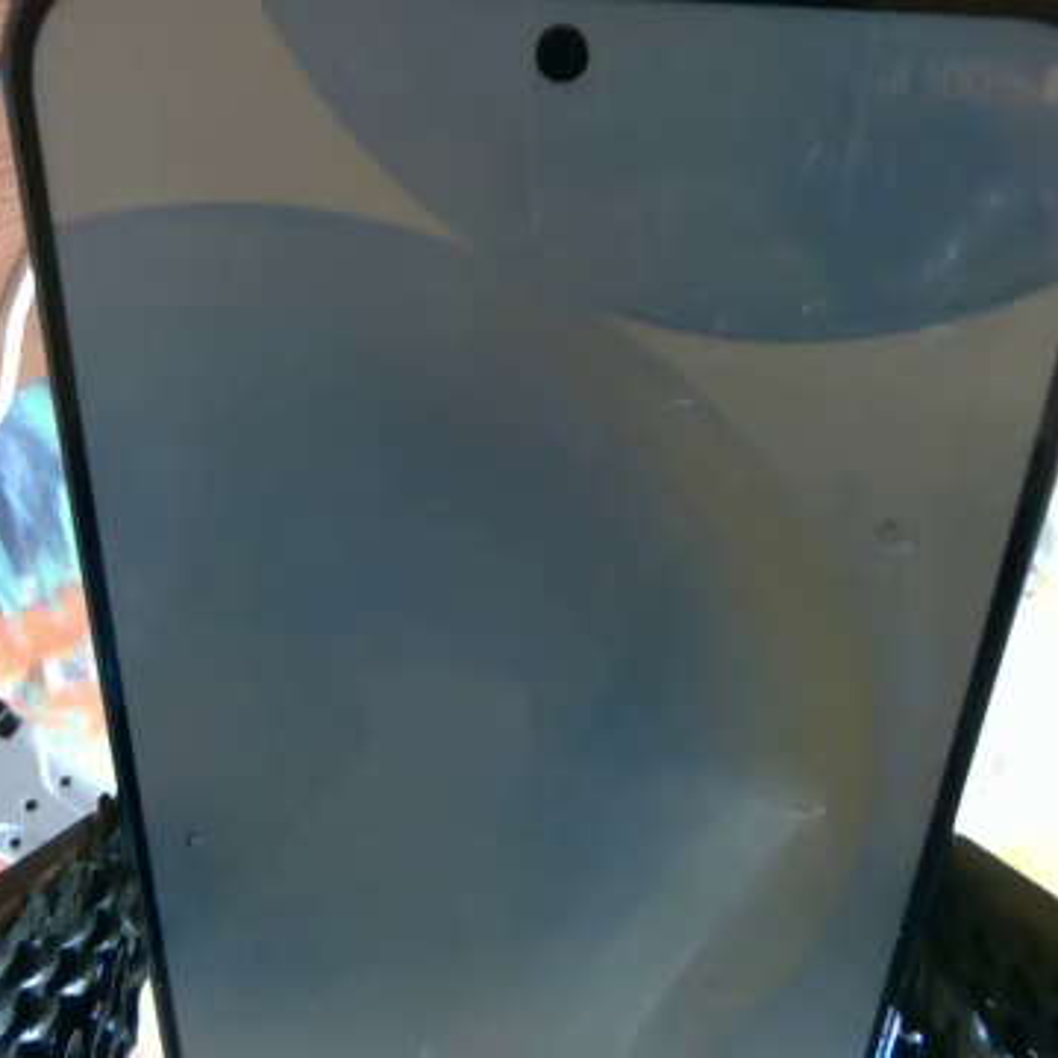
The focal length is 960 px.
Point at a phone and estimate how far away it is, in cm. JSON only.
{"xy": [574, 298], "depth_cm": 6.7}
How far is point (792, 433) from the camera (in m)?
0.07
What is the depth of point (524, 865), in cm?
8.8
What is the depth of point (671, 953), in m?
0.09
